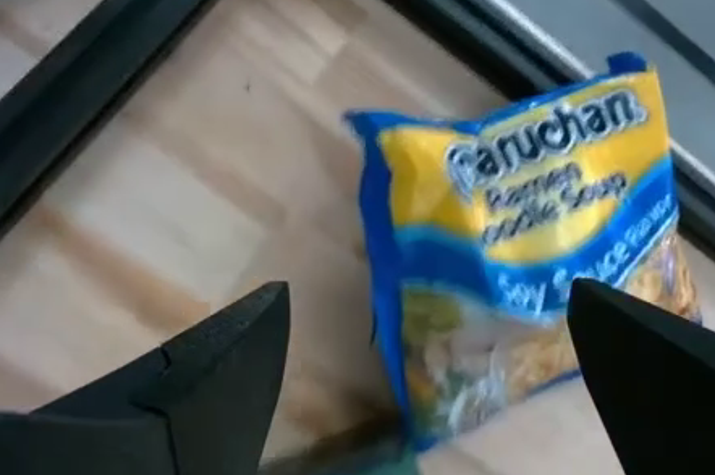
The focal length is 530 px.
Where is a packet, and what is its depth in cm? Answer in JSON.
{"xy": [520, 199], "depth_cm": 17.9}
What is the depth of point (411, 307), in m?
0.170
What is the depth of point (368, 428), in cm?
18.7
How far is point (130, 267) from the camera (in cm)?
17.2
